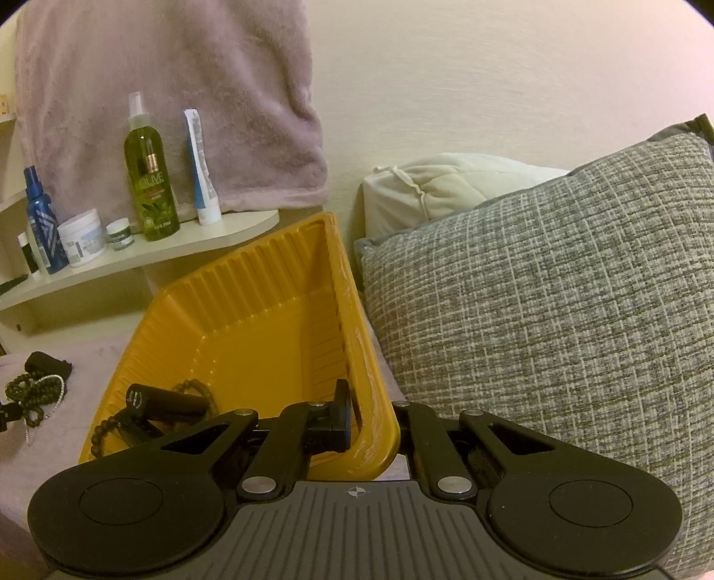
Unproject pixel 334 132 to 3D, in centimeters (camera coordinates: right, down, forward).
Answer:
(-3.0, -22.6, 38.1)

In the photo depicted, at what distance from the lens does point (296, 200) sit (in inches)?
14.42

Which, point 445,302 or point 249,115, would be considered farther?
point 249,115

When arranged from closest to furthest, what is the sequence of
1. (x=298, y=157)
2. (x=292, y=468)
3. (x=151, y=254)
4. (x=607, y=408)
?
1. (x=292, y=468)
2. (x=607, y=408)
3. (x=151, y=254)
4. (x=298, y=157)

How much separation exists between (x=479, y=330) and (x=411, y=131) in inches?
12.19

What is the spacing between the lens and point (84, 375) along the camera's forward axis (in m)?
0.27

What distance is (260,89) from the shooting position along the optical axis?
11.52 inches

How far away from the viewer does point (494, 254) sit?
0.22m

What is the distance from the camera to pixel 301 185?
0.37m

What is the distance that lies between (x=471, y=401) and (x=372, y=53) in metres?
0.41

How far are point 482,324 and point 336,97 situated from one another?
0.33 m

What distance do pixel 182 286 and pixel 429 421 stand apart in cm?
30.1

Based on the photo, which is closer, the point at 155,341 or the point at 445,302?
the point at 445,302

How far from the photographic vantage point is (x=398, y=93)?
14.33 inches

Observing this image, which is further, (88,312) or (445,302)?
(88,312)

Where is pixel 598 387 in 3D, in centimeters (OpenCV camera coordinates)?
(13.5, 4.3, 15.1)

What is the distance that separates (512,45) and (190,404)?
1.891ft

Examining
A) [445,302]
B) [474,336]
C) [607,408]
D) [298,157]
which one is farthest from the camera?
[298,157]

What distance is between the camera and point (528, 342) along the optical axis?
18.7cm

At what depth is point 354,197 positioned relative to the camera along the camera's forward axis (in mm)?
434

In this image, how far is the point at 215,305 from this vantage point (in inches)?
12.54

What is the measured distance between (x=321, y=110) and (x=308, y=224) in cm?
18.1

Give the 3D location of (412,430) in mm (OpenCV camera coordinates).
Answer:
(14, 31, 83)
